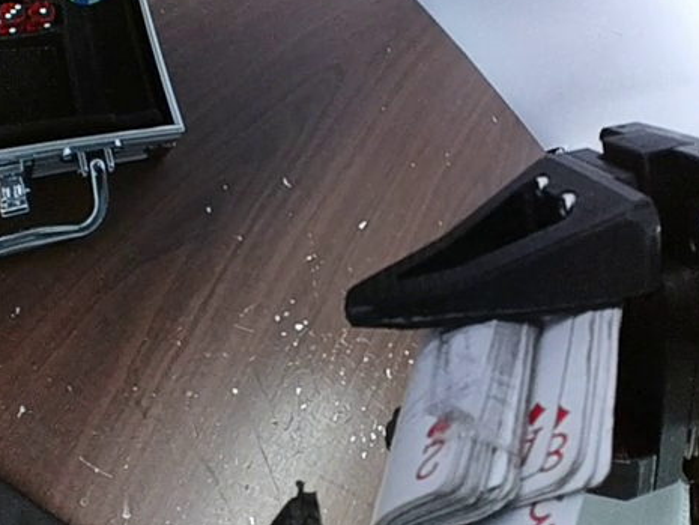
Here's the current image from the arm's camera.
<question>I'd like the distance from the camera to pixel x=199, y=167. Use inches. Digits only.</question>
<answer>12.0</answer>
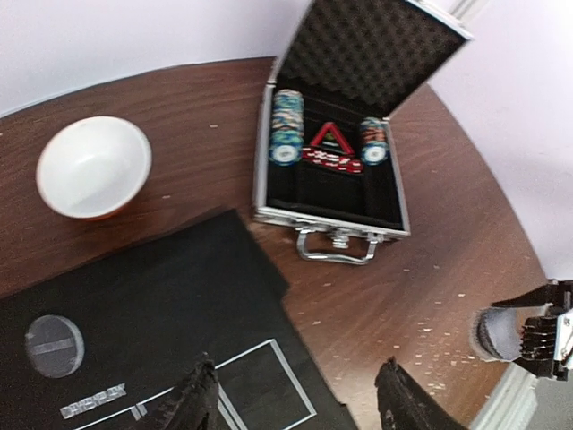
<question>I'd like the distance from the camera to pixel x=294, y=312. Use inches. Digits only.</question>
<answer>12.6</answer>
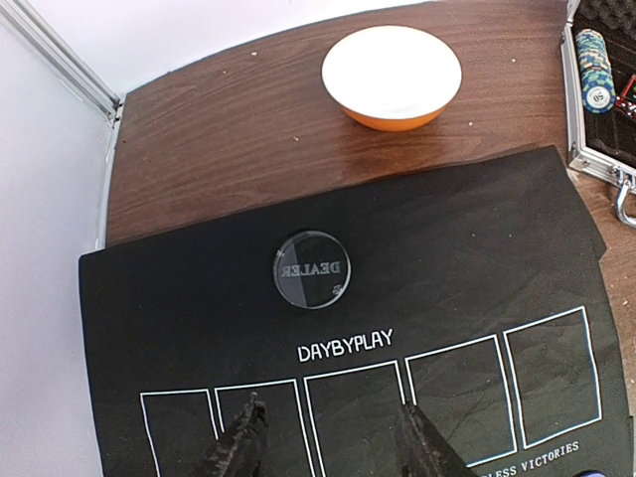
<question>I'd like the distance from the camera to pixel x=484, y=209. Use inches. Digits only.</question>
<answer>9.6</answer>
